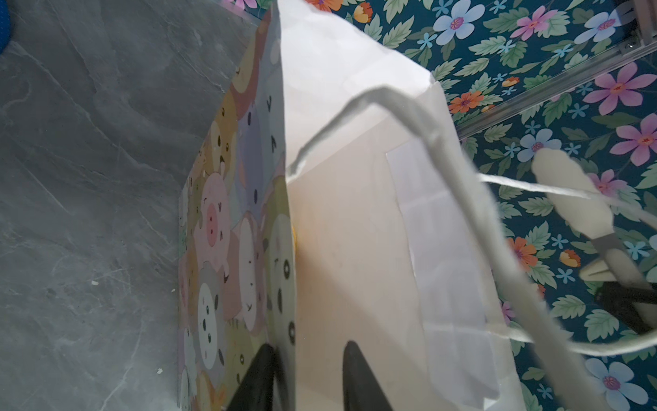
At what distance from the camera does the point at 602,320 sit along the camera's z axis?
60.1 centimetres

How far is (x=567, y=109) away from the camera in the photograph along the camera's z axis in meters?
0.686

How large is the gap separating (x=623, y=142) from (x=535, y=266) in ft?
0.999

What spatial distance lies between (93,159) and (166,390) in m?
0.237

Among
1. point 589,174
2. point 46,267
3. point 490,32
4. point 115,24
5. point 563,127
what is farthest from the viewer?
point 563,127

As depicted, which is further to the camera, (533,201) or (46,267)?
(533,201)

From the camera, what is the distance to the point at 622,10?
1.773 feet

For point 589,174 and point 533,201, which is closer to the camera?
point 589,174

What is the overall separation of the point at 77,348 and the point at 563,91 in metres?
1.004

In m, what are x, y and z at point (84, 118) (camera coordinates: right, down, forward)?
(-0.262, -0.087, 0.265)

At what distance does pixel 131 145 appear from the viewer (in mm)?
287

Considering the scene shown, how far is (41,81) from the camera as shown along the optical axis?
249 millimetres

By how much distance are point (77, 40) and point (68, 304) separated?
268 millimetres

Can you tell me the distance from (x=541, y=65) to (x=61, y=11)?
886mm

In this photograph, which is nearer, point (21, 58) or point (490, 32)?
point (21, 58)

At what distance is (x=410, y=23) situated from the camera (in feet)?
1.706

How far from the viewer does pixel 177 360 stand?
26.6 cm

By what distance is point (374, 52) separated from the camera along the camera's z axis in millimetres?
118

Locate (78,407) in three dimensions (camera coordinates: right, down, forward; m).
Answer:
(-0.219, 0.165, 0.214)

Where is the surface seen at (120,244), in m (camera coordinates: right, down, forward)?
(-0.217, 0.038, 0.259)

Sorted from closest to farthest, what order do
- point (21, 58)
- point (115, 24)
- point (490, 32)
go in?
point (21, 58)
point (115, 24)
point (490, 32)

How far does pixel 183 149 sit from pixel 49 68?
144mm

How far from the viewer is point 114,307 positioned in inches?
9.63
